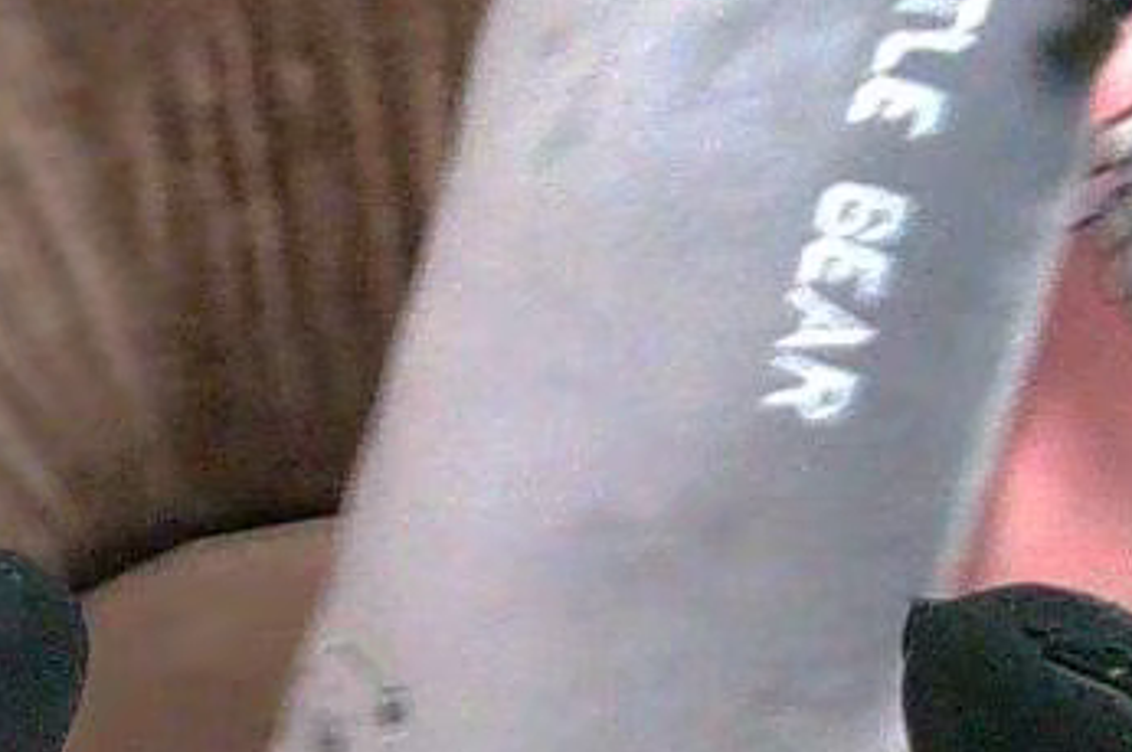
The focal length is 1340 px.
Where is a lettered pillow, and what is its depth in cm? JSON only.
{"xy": [754, 528], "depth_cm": 41.0}
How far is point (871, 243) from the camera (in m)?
0.390
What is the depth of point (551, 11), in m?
0.468
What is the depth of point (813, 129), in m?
0.395
